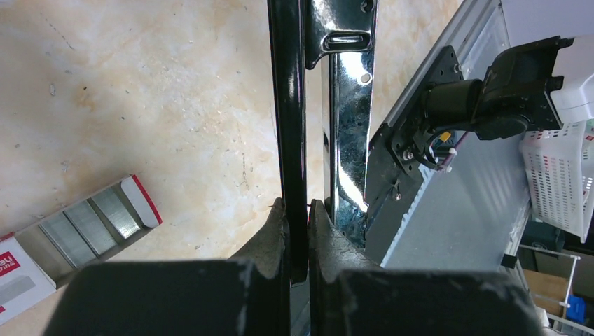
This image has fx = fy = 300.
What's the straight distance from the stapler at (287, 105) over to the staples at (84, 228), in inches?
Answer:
6.4 in
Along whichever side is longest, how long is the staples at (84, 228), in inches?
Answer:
Estimated 1.3 in.
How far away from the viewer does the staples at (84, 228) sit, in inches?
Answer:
About 7.0 in from the camera.
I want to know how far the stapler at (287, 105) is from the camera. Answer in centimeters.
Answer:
Approximately 9.1 cm.
